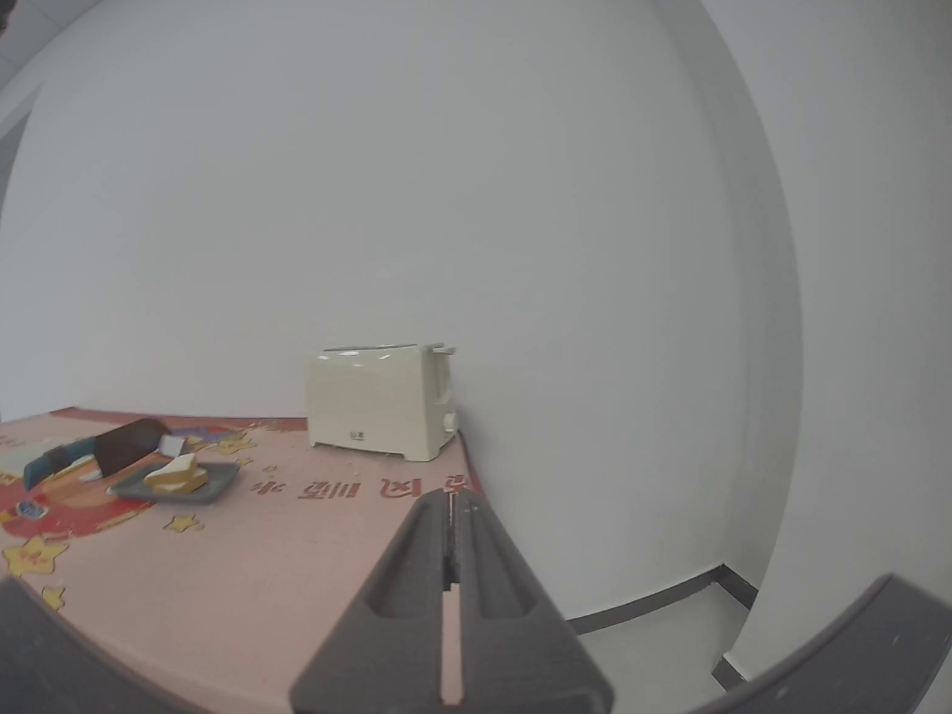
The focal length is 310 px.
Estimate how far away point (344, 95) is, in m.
0.656
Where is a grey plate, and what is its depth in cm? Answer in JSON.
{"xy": [219, 473], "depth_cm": 34.2}
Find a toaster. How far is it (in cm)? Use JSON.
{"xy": [387, 398], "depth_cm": 42.9}
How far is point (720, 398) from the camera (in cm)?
69.5
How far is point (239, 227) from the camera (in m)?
0.644
